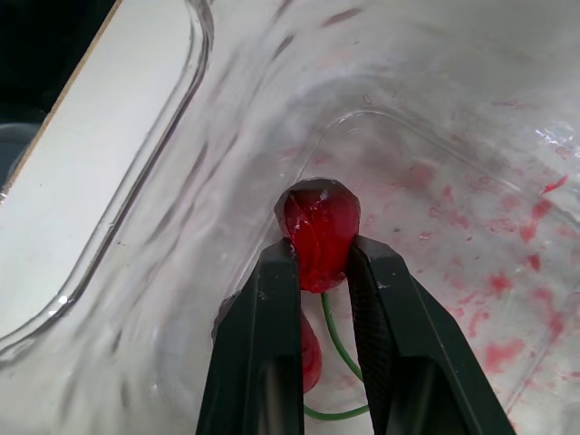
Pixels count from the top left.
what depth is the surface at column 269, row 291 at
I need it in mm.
Its depth is about 70 mm.
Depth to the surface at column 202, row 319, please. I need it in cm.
The surface at column 202, row 319 sits about 10.9 cm away.
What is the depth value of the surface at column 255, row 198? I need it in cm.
It's 10.6 cm away.
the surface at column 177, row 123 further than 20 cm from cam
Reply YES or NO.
NO
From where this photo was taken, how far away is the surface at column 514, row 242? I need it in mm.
109 mm from the camera.
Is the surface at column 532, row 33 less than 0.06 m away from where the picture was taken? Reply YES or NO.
NO
